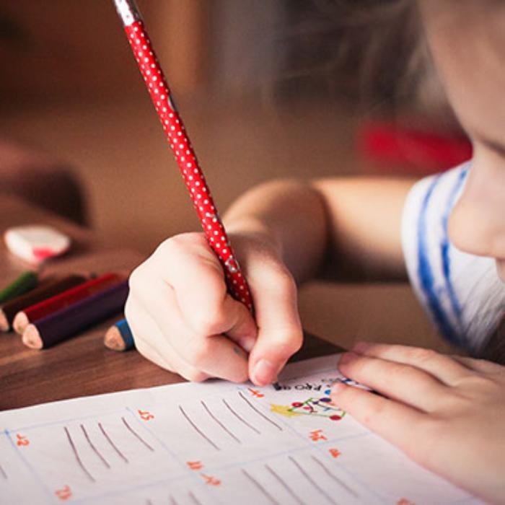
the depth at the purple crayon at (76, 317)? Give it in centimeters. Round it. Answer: roughly 56 cm
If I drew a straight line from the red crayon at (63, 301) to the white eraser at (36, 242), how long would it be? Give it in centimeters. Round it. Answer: roughly 10 cm
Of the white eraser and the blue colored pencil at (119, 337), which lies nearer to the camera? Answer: the blue colored pencil
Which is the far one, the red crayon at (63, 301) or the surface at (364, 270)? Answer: the surface at (364, 270)
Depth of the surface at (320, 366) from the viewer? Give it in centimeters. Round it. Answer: roughly 53 cm
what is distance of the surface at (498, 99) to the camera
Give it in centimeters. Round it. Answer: roughly 48 cm
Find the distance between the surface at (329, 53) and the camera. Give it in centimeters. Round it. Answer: roughly 70 cm
